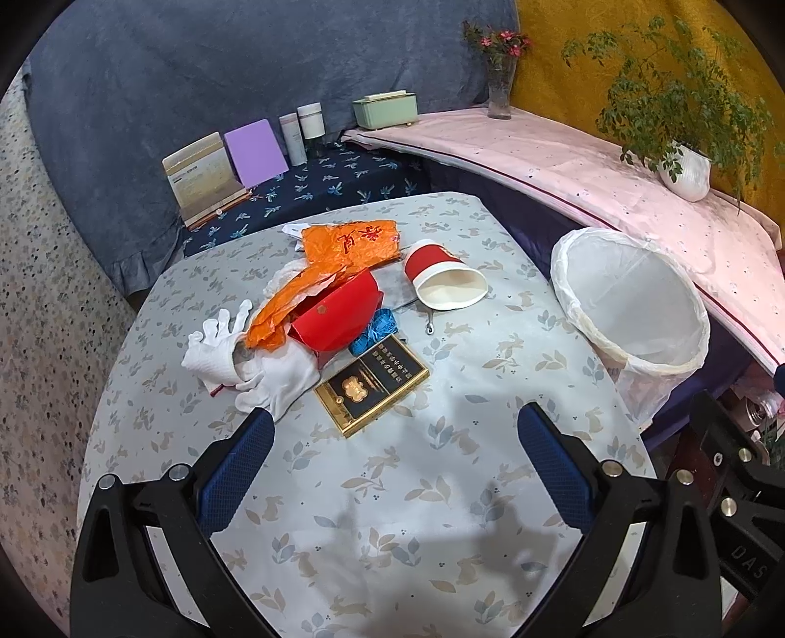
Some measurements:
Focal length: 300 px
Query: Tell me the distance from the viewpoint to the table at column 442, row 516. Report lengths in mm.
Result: 187
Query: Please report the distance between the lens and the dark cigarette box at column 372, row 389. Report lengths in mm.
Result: 255
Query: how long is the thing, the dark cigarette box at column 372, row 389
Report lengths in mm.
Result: 93
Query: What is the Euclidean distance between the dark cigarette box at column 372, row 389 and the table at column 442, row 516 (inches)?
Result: 5
